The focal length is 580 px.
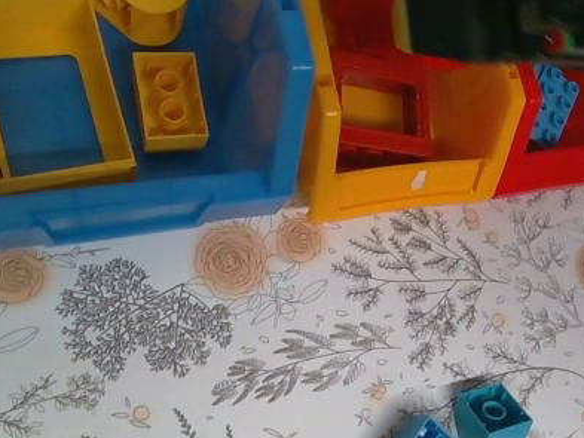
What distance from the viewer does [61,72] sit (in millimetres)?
318

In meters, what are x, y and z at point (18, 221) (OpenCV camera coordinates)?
(-0.110, 0.002, 0.242)

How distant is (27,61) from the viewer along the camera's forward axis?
314 millimetres

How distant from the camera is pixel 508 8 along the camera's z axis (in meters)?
0.20

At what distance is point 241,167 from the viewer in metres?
0.30

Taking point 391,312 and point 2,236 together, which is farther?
point 391,312

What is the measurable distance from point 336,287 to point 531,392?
0.14 meters

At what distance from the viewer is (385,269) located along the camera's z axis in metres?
0.34

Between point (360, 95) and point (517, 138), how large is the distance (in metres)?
0.10

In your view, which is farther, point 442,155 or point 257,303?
point 442,155

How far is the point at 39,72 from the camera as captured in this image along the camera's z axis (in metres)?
0.31

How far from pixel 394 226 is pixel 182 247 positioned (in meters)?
0.13

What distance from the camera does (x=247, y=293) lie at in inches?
12.46

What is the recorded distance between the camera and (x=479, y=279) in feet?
1.19

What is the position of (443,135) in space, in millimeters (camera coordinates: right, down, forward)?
(96, -52, 362)

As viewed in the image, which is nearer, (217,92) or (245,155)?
(245,155)

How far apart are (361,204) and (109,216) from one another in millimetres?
131
